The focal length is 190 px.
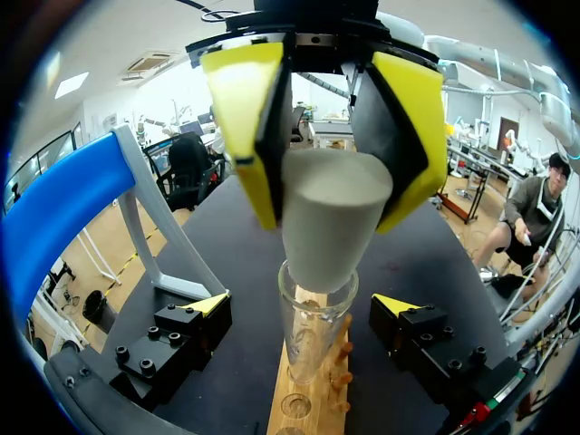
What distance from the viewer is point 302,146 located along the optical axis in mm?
3589

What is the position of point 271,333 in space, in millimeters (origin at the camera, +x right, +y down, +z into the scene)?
(-37, 142, 226)

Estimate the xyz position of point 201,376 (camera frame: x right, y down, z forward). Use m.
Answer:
(-0.124, 0.191, 0.165)

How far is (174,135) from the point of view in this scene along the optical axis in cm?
199.4

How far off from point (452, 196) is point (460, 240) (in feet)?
4.04

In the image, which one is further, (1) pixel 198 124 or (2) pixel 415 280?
(1) pixel 198 124

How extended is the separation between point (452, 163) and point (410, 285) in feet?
14.49

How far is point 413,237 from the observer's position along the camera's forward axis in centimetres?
36.9

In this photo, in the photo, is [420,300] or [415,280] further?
[415,280]

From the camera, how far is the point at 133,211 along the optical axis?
0.18m

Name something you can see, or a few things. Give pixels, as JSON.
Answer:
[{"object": "pale grey tapered stopper", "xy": [332, 212]}, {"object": "clear test tube", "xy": [313, 332]}]

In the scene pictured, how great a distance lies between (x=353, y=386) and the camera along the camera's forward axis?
0.526 ft

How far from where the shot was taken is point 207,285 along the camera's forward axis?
0.771 ft

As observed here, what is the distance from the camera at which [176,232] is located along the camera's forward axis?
0.19 meters

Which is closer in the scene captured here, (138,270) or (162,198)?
(162,198)

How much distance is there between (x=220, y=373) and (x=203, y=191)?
1.23 m

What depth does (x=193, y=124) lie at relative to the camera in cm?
171.9

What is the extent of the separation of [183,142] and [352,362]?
4.404ft
